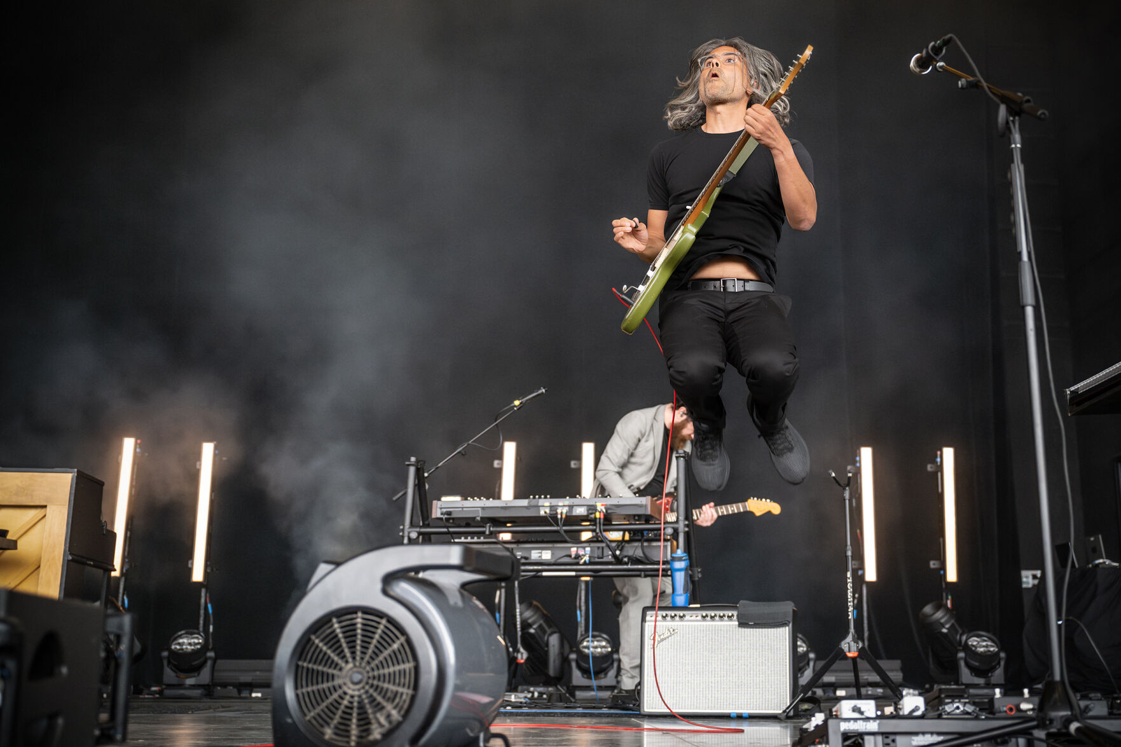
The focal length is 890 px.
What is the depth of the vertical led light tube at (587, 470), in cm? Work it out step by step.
Opposite edges: (588, 441), (587, 498)
Physical span across the view ≈ 35.0 cm
Span in the image = √((588 − 587)² + (498 − 441)²) = 57 px
Depth = focal length × physical span ÷ span in the image = 890 × 35.0 ÷ 57 = 546.5 cm
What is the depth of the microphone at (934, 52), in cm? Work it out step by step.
Opposite edges: (911, 70), (953, 36)
Physical span across the view ≈ 12.4 cm
Span in the image = √((953 − 911)² + (70 − 36)²) = 54 px
Depth = focal length × physical span ÷ span in the image = 890 × 12.4 ÷ 54 = 204.4 cm
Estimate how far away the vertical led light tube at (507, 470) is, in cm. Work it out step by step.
Opposite edges: (509, 441), (507, 500)
Physical span across the view ≈ 35.9 cm
Span in the image = √((509 − 507)² + (500 − 441)²) = 59 px
Depth = focal length × physical span ÷ span in the image = 890 × 35.9 ÷ 59 = 541.5 cm
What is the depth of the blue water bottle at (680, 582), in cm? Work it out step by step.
Opposite edges: (679, 550), (679, 607)
Physical span across the view ≈ 21.4 cm
Span in the image = 607 − 550 = 57 px
Depth = focal length × physical span ÷ span in the image = 890 × 21.4 ÷ 57 = 334.1 cm
